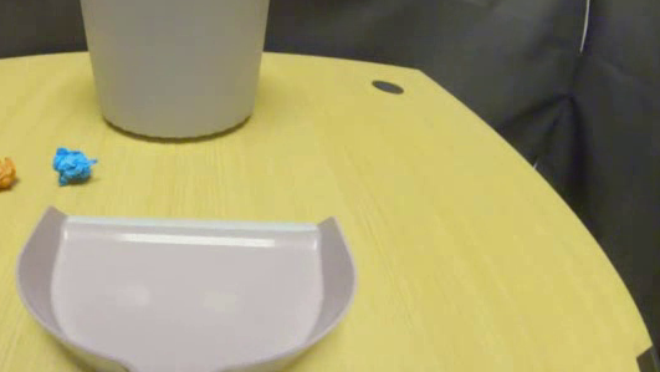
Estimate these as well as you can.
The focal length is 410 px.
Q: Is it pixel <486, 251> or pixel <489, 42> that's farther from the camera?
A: pixel <489, 42>
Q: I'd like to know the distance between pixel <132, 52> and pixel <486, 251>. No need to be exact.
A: 37 cm
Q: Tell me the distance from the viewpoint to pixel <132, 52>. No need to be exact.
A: 30 cm
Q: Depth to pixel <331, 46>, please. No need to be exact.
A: 77 cm
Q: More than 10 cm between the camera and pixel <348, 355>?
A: yes
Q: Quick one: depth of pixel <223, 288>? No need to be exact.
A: 22 cm
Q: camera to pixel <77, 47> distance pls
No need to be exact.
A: 63 cm
